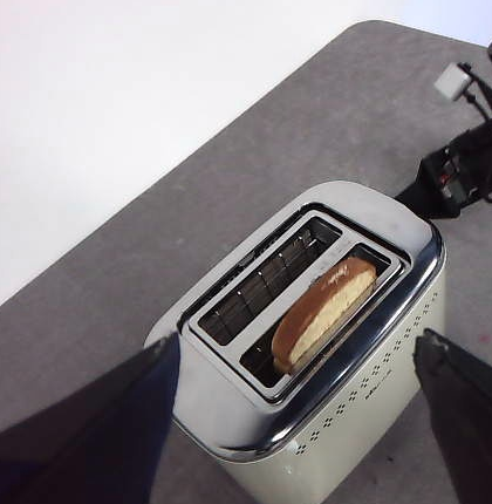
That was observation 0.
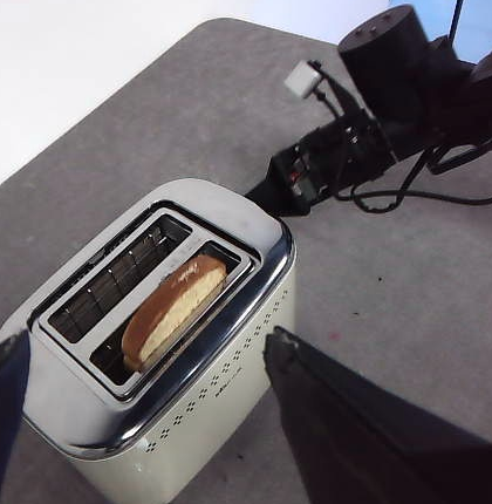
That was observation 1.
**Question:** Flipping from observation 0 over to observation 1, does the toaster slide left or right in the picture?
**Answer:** left

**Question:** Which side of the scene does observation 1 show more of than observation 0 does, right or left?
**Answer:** right

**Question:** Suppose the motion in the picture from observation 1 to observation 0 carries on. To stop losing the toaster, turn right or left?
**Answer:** right

